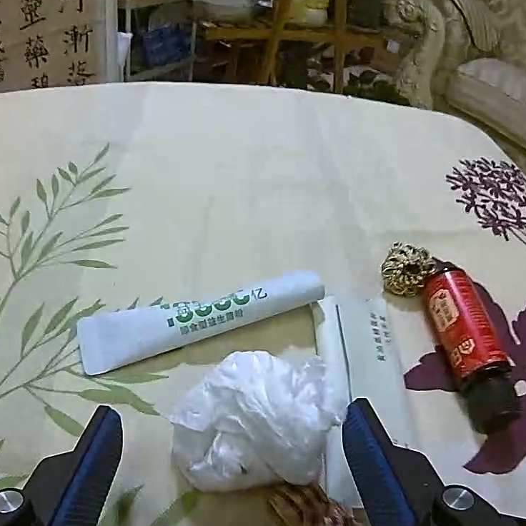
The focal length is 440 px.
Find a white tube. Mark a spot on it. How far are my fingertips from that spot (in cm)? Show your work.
Where the fingertips would meet: at (230, 418), depth ≈ 13.1 cm
White tube: at (112, 338), depth ≈ 15.6 cm
Forward = object depth - fingertip depth = 15.6 - 13.1 = 2.5 cm
Right of the fingertips ≈ -4.3 cm
Down from the fingertips ≈ -2.2 cm
Distance = √(forward² + right² + down²) = √(2.5² + (-4.3)² + (-2.2)²) = 5.4 cm
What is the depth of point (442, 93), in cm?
128.1
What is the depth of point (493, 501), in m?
0.126
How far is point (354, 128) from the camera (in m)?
0.300
